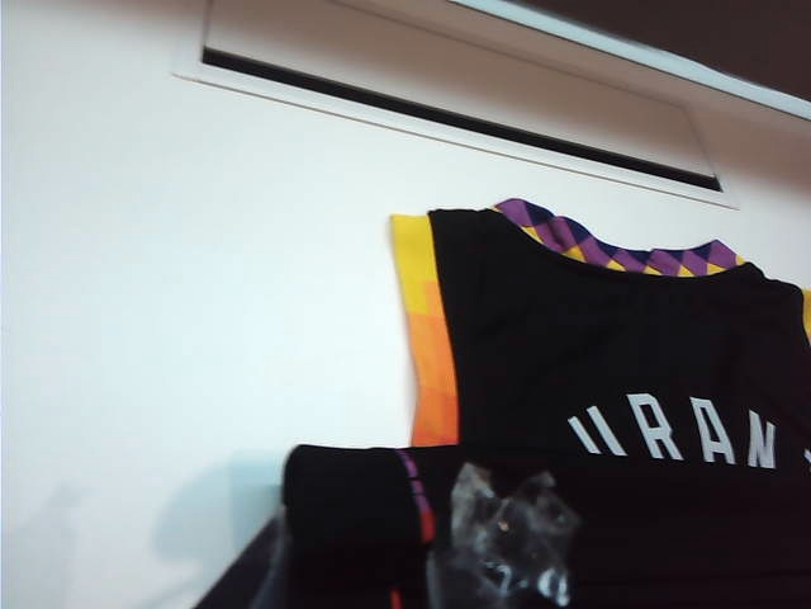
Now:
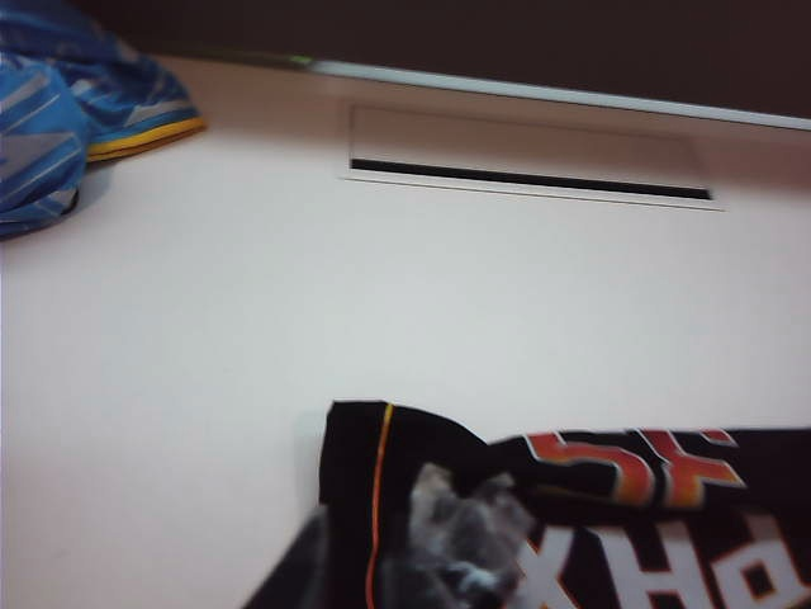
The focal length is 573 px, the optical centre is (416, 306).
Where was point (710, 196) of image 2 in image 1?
[719, 186]
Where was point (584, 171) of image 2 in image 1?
[562, 128]
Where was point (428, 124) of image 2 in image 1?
[339, 18]
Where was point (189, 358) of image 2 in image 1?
out of view
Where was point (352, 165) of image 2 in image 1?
[205, 58]
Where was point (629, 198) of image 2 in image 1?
[620, 175]
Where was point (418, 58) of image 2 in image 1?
out of view
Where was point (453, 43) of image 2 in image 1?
out of view
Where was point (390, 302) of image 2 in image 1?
[241, 311]
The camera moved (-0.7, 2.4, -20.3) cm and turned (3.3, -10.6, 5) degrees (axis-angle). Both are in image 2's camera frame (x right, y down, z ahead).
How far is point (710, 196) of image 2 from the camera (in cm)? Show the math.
Match in image 1: (719, 186)
Lens distortion: small
With the camera's turn undone = (719, 186) rotated by (-3.3, 10.6, -5) degrees = (854, 174)
Disparity in x = 854 - 710 = 144 px
Pixels from centre = 854 - 416 = 438 px
Depth = (focal length * move right - pixels from centre * move ahead) / disparity = (573 * (-0.7) - 438 * (-20.3)) / 144 = (-401.1 - (-8891.4)) / 144 = 8490.3 / 144 = 59.0 cm
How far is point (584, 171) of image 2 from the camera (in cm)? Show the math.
Match in image 1: (562, 128)
Lens distortion: small
With the camera's turn undone = (562, 128) rotated by (-3.3, 10.6, -5) degrees = (662, 136)
Disparity in x = 662 - 584 = 78 px
Pixels from centre = 662 - 416 = 246 px
Depth = (focal length * move right - pixels from centre * move ahead) / disparity = (573 * (-0.7) - 246 * (-20.3)) / 78 = (-401.1 - (-4993.8)) / 78 = 4592.7 / 78 = 58.9 cm
